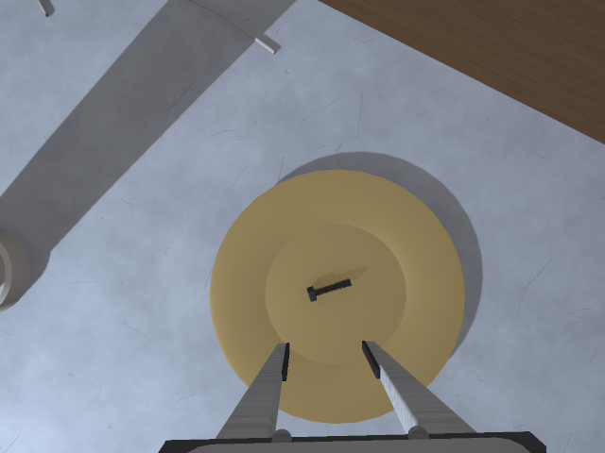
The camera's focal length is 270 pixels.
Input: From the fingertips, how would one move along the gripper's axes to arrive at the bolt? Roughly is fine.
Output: Right 0.01 metres, up 0.01 metres, forward 0.11 metres
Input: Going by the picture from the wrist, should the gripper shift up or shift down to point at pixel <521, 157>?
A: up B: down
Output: A
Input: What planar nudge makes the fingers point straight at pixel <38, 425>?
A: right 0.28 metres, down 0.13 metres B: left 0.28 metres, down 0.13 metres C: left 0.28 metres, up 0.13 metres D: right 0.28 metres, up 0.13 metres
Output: B
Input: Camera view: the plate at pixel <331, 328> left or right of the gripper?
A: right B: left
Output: A
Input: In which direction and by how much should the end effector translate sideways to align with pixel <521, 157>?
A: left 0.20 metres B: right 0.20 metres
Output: B
